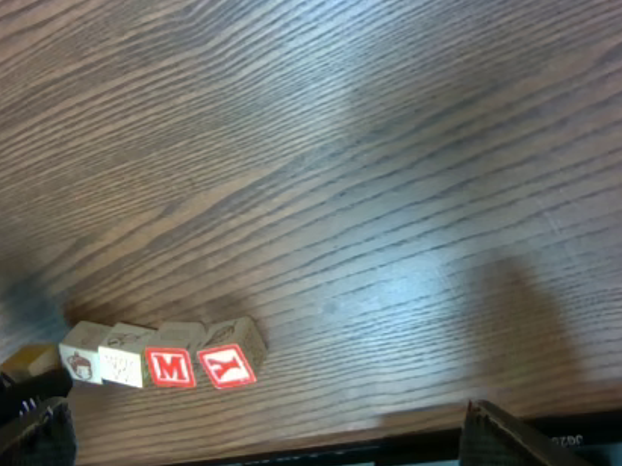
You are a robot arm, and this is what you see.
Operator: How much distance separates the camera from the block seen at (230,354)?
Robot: 29.9 cm
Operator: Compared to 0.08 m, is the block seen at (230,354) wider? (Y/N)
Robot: N
